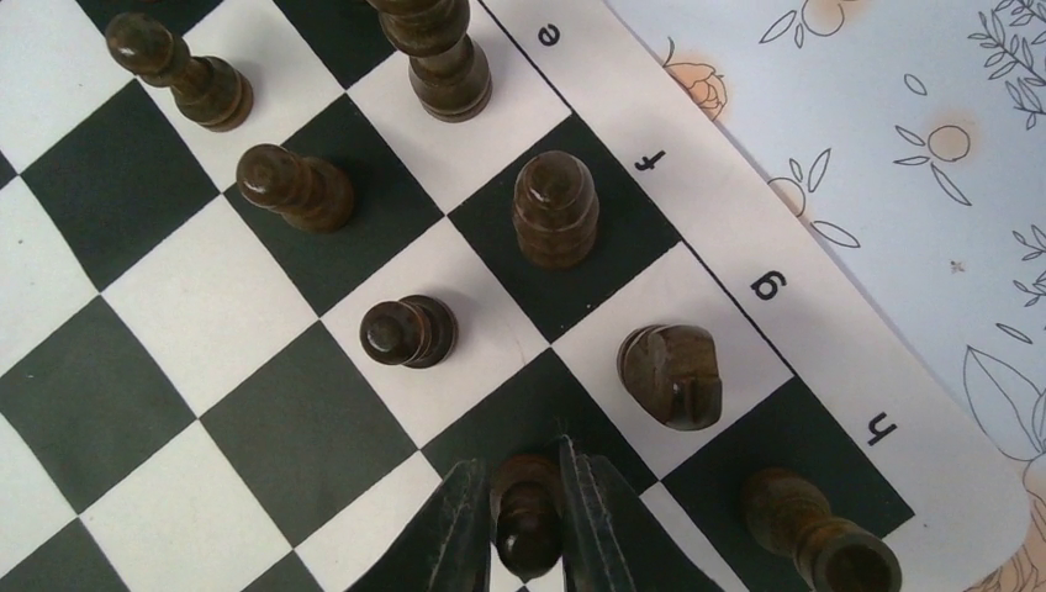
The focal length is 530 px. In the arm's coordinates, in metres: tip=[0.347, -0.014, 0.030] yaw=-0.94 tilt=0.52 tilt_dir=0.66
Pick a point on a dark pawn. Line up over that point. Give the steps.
Dark pawn: pixel (528, 518)
Going straight down, the gripper lands at: (536, 489)
Error right in the image ~ -0.001 m
Error up in the image ~ -0.003 m
Image right, in the arm's axes = (cos(yaw), sin(yaw)) = (cos(-0.94), sin(-0.94)) = (0.590, -0.808)
Image up, in the arm's axes = (-sin(yaw), cos(yaw)) = (0.808, 0.590)
Move = error right * image right + error up * image up = -0.001 * (0.590, -0.808) + (-0.003) * (0.808, 0.590) = (-0.003, -0.001) m
Goal = tip + move = (0.347, -0.014) + (-0.003, -0.001) = (0.344, -0.015) m
Distance to move = sqrt((-0.003)**2 + (-0.001)**2) = 0.003 m
Lined up to begin with (within 0.02 m)? 0.003 < 0.02, so yes
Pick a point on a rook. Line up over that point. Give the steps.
Rook: pixel (820, 537)
Going straight down, the gripper lands at: (536, 489)
Error right in the image ~ 0.046 m
Error up in the image ~ -0.005 m
Image right, in the arm's axes = (cos(yaw), sin(yaw)) = (cos(-0.94), sin(-0.94)) = (0.590, -0.808)
Image up, in the arm's axes = (-sin(yaw), cos(yaw)) = (0.808, 0.590)
Move = error right * image right + error up * image up = 0.046 * (0.590, -0.808) + (-0.005) * (0.808, 0.590) = (0.023, -0.040) m
Goal = tip + move = (0.347, -0.014) + (0.023, -0.040) = (0.370, -0.054) m
Distance to move = sqrt(0.023**2 + (-0.040)**2) = 0.046 m
Lined up to begin with (within 0.02 m)? 0.046 >= 0.02, so no
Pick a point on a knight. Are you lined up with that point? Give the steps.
Knight: pixel (670, 374)
Going straight down, the gripper lands at: (536, 489)
Error right in the image ~ 0.021 m
Error up in the image ~ 0.022 m
Image right, in the arm's axes = (cos(yaw), sin(yaw)) = (cos(-0.94), sin(-0.94)) = (0.590, -0.808)
Image up, in the arm's axes = (-sin(yaw), cos(yaw)) = (0.808, 0.590)
Move = error right * image right + error up * image up = 0.021 * (0.590, -0.808) + 0.022 * (0.808, 0.590) = (0.030, -0.004) m
Goal = tip + move = (0.347, -0.014) + (0.030, -0.004) = (0.377, -0.018) m
Distance to move = sqrt(0.030**2 + (-0.004)**2) = 0.030 m
Lined up (within 0.02 m)? 0.030 >= 0.02, so no
